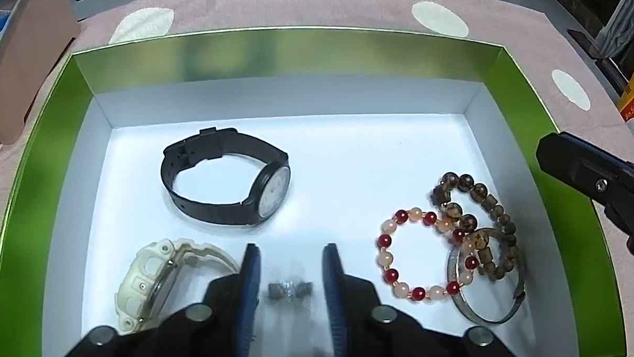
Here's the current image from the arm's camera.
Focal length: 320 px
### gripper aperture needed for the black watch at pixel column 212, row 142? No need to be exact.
about 3 inches

